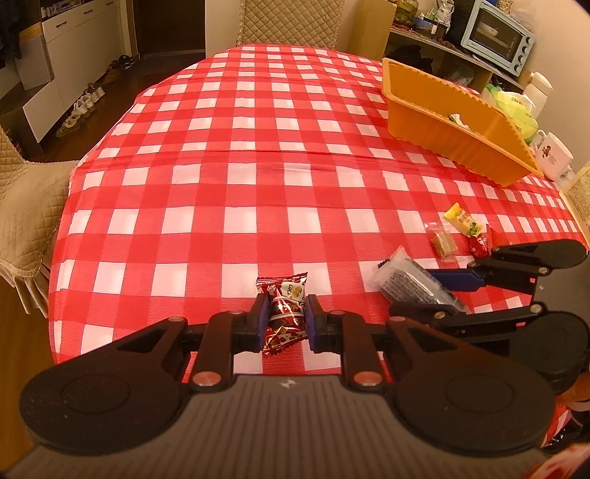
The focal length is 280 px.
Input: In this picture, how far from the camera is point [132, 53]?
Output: 216.9 cm.
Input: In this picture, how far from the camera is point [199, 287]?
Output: 19.4 cm.
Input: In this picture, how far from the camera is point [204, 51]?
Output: 236.5 cm.
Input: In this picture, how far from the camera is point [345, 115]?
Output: 36.0 cm.
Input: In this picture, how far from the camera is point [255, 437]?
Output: 4.2 cm.
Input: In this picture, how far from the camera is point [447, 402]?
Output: 4.5 cm.
